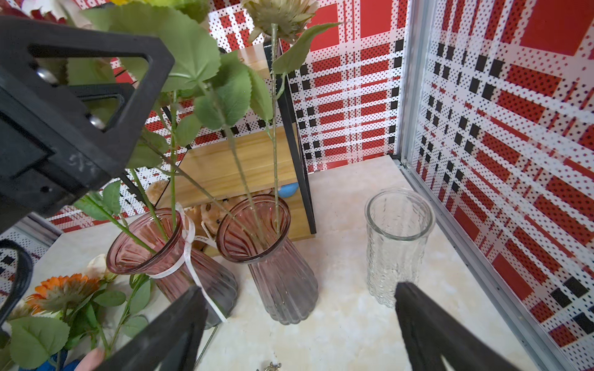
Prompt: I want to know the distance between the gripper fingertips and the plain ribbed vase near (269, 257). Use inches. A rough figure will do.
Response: Around 6 inches to the plain ribbed vase near (269, 257).

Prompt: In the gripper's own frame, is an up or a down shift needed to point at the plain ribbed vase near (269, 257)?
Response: In gripper coordinates, pointing straight at the plain ribbed vase near (269, 257) requires the gripper to move down.

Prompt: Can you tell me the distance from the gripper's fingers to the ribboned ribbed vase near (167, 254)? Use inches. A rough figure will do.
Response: About 10 inches.

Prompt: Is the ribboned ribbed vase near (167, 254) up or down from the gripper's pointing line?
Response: In the tool frame, pointing straight at the ribboned ribbed vase near (167, 254) requires the gripper to move down.

